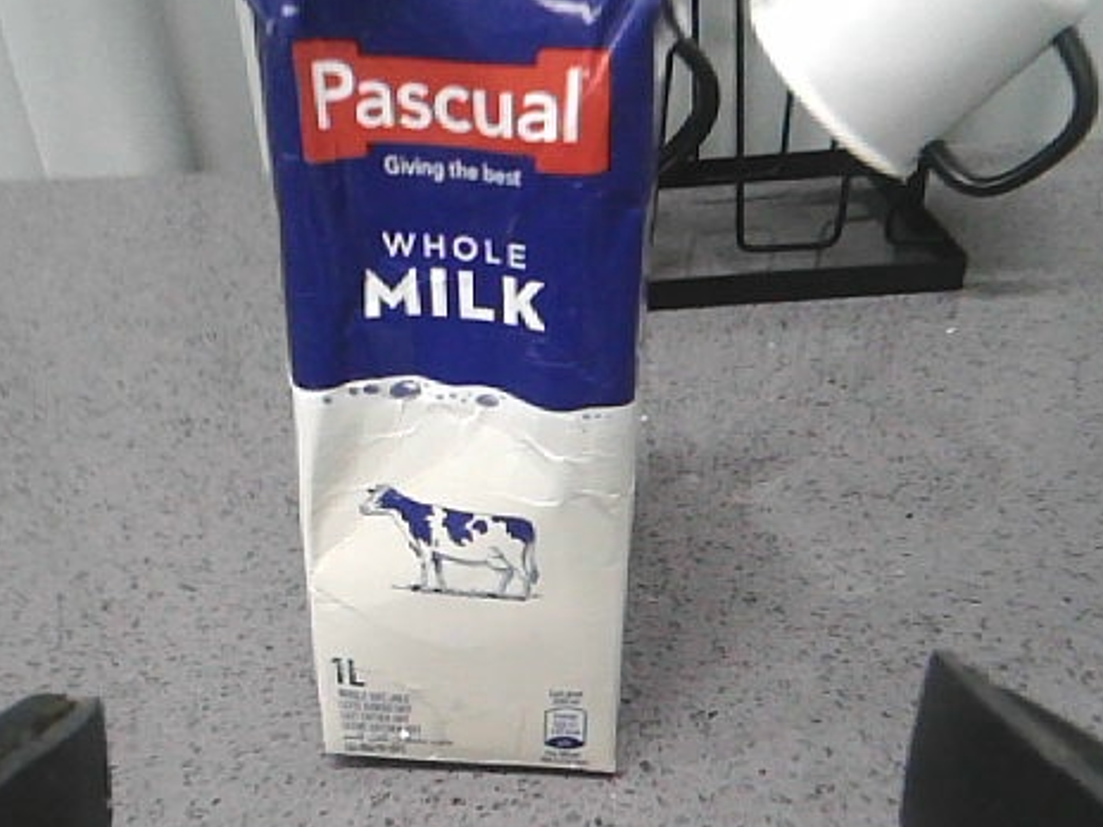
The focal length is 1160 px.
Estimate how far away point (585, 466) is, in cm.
23.7
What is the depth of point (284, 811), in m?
0.293
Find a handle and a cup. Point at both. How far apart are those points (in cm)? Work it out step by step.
Handle: at (1068, 46), depth ≈ 41.6 cm
Cup: at (890, 62), depth ≈ 41.8 cm
Difference in the image plane ≈ 6.2 cm
Depth difference = 41.8 - 41.6 = 0.2 cm
Straight-line distance = sqrt(difference in the image plane^2 + depth difference^2) = sqrt(6.2^2 + 0.2^2) = 6.2 cm
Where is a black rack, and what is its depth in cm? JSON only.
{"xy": [878, 243], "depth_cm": 52.6}
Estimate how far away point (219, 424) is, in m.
0.437
